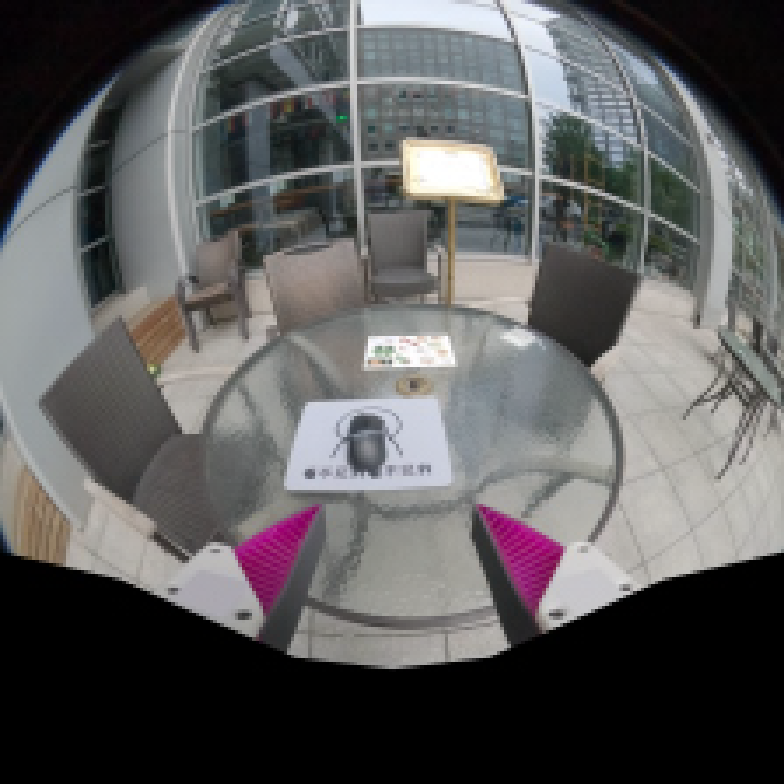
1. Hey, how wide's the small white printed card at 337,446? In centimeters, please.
about 26.3 centimeters
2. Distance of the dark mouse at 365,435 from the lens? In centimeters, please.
about 48.4 centimeters
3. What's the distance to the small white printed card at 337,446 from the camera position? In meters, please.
about 0.519 meters
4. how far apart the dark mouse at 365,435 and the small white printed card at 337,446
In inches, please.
about 2.7 inches
